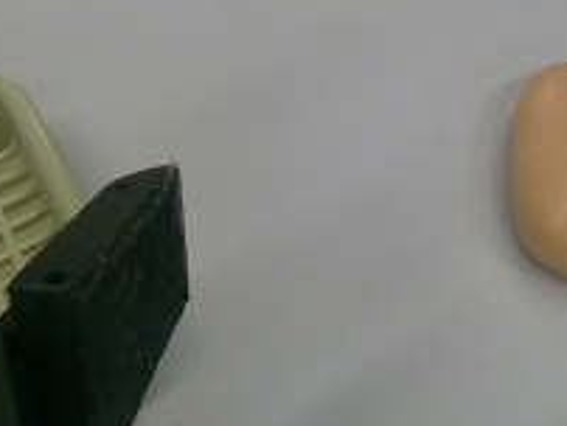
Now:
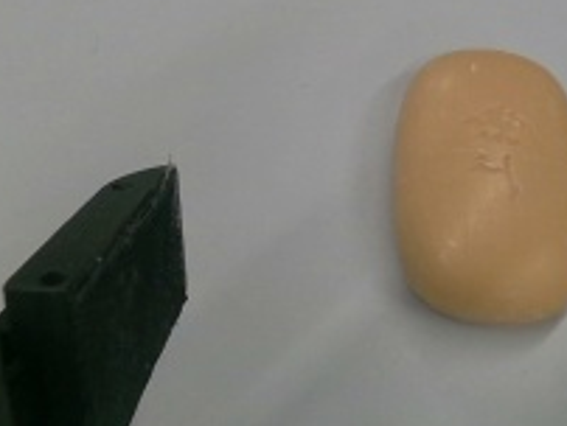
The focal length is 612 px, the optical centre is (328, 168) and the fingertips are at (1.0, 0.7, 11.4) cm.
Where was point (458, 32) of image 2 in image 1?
[561, 52]
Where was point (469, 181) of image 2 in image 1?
out of view
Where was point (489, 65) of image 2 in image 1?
out of view
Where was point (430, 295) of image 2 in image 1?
[544, 254]
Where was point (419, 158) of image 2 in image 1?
[538, 141]
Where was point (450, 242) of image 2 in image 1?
[565, 209]
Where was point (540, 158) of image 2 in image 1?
out of view
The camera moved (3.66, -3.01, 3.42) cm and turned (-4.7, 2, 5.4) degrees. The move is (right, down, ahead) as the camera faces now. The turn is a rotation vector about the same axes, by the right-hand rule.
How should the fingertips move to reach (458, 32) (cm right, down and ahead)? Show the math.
Match in image 1: (561, 52)
Lens distortion: small
Without the rotation = (561, 52) rotated by (4.7, -2, -5.4) degrees = (527, -20)
Disparity in x = 527 - 458 = 69 px
Pixels from centre = 527 - 328 = 199 px
Depth = (focal length * move right - pixels from centre * move ahead) / disparity = (612 * 3.66 - 199 * 3.42) / 69 = (2239.92 - 680.58) / 69 = 1559.34 / 69 = 22.6 cm
Right of the camera = (x - centre x) * depth / focal length = (458 - 328) * 22.6 / 612 = 4.8 cm
Down from the camera = (y - centre y) * depth / focal length = (32 - 168) * 22.6 / 612 = -5.0 cm
From the fingertips = (right, down, depth) - fingertips = (4.8, -5.0, 22.6) - (1.0, 0.7, 11.4) = (3.8, -5.7, 11.2) cm
Would the fingertips close on that exact spot? no
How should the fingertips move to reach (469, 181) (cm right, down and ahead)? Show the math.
Match in image 1: out of view, so can't triangulate
Depth: about 17.2 cm
Right of the camera = (x - centre x) * depth / focal length = (469 - 328) * 17.2 / 612 = 4.0 cm
Down from the camera = (y - centre y) * depth / focal length = (181 - 168) * 17.2 / 612 = 0.4 cm
From the fingertips = (right, down, depth) - fingertips = (4.0, 0.4, 17.2) - (1.0, 0.7, 11.4) = (3.0, -0.3, 5.8) cm
Would the fingertips close on that exact spot? no
